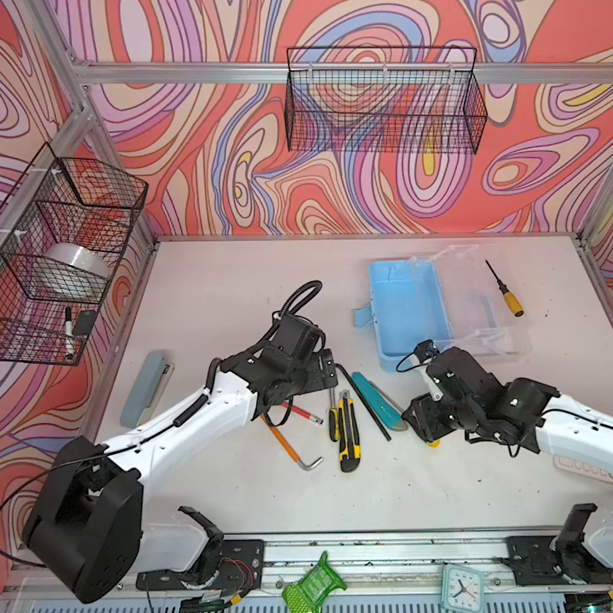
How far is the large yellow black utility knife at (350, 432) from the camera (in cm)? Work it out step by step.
Edges: (350, 392), (350, 472)
Physical size ≈ 15.2 cm
Apparent size = 472 - 392 = 80 px
Focal length ≈ 460 px
Depth = focal length × physical size / apparent size = 460 × 15.2 / 80 = 87.4 cm
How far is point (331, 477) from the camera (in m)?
0.845
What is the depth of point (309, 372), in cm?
77.5
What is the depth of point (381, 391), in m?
0.948
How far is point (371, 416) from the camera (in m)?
0.913
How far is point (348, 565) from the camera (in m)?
0.761
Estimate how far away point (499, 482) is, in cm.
84.3
